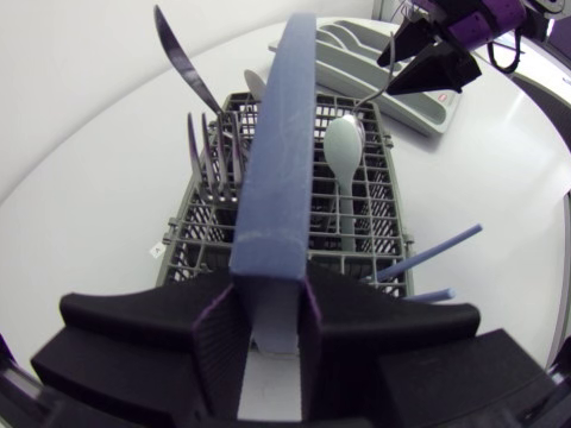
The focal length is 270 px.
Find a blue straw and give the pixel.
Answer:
[437,250]

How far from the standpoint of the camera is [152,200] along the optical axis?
0.325 m

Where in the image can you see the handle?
(277,178)

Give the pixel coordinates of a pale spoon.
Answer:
(343,145)

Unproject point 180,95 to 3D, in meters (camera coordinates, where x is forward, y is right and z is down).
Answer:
(0.453, -0.203, -0.224)

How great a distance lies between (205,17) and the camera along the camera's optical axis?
0.510 metres

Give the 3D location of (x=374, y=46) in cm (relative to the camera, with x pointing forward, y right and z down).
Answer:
(55.6, 22.5, -41.5)

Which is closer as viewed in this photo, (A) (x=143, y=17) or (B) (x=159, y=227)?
(B) (x=159, y=227)

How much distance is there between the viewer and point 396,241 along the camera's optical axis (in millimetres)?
165

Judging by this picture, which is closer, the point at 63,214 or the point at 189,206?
the point at 189,206

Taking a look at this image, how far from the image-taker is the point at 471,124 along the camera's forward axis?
1.368 ft

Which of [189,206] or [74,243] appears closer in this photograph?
[189,206]

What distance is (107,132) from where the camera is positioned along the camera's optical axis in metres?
0.403

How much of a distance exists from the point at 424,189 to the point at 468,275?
131 mm

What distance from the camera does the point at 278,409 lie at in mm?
201

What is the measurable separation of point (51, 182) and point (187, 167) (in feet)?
0.917

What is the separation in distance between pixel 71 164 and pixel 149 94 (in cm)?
21.4

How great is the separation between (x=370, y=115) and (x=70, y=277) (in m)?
0.399

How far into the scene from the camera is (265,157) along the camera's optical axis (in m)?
0.086

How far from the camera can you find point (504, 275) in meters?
0.259
